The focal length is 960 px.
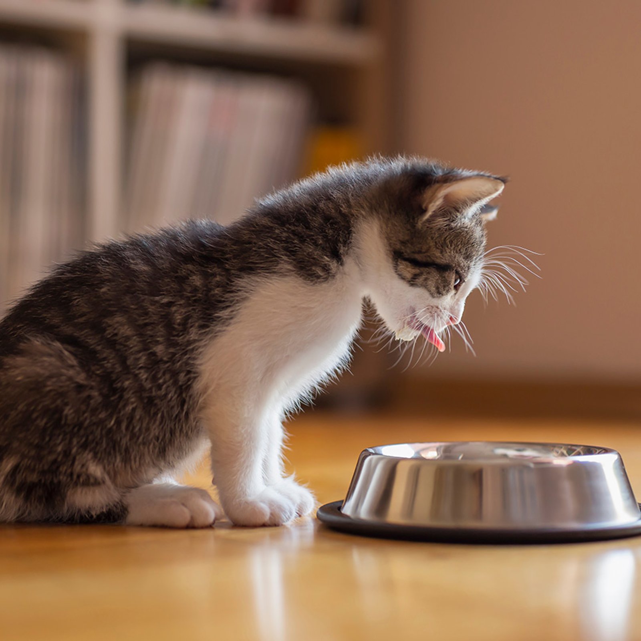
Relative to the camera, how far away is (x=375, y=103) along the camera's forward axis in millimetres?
3209

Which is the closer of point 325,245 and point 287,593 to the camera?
point 287,593

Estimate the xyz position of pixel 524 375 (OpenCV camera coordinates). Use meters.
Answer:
(0.62, 0.17, 2.91)

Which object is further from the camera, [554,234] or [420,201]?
[554,234]

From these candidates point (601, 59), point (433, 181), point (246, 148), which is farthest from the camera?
point (246, 148)

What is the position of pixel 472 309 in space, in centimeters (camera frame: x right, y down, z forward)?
(48, -4, 306)

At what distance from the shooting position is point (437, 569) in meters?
0.94

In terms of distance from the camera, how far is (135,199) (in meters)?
2.90

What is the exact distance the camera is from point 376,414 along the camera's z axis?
291cm

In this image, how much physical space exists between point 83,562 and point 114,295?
0.38 meters

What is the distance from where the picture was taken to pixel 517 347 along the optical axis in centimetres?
292

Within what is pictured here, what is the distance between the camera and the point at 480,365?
307 centimetres

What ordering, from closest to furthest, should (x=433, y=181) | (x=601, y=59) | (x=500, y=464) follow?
(x=500, y=464), (x=433, y=181), (x=601, y=59)

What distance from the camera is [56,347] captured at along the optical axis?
47.9 inches

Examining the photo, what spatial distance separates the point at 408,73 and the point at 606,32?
84 cm

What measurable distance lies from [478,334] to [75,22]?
1.53m

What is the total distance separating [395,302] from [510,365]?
5.71ft

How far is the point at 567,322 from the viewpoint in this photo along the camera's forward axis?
8.93 feet

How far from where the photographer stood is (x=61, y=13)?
2689mm

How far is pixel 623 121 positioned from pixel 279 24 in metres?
1.14

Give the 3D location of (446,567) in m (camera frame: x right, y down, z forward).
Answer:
(0.12, 0.24, 0.94)

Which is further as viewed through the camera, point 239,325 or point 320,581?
point 239,325

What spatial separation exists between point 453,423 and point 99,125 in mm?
1307
